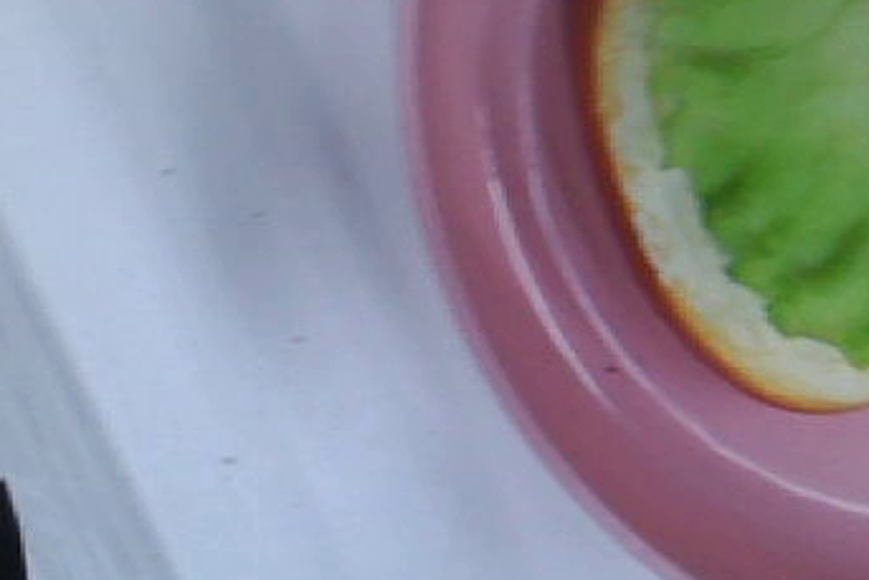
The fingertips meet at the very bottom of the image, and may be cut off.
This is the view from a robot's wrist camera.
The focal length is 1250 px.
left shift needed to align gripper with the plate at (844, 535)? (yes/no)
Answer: no
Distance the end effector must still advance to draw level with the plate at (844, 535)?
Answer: 10.1 cm along the approach axis.
